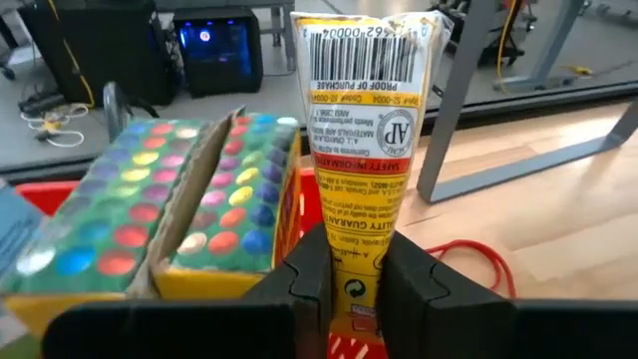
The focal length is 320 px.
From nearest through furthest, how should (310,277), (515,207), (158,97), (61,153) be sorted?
1. (310,277)
2. (515,207)
3. (61,153)
4. (158,97)

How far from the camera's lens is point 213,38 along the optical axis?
6.617 ft

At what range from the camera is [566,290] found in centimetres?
17.4

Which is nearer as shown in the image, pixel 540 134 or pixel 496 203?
pixel 496 203

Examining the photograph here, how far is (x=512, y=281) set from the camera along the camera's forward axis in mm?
177

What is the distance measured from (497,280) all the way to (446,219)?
4.8cm

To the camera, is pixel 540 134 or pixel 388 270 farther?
pixel 540 134

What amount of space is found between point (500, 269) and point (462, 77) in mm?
116

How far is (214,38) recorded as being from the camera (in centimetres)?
201.8

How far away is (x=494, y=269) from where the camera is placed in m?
0.183

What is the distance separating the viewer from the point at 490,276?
0.590ft

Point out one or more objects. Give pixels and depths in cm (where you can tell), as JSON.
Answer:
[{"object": "red basket", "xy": [309, 204]}, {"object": "red band", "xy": [478, 264]}, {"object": "yellow printed packet", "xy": [364, 110], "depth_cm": 7.3}]

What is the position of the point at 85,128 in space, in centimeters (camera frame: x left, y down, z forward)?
(131.6, -30.2, 177.7)

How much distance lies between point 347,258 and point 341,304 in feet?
0.049

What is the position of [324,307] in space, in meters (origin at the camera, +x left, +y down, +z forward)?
(-0.001, 0.028, 0.072)

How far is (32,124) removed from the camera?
5.930 feet

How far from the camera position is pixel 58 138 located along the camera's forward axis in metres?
1.705

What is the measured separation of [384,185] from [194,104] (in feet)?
6.887
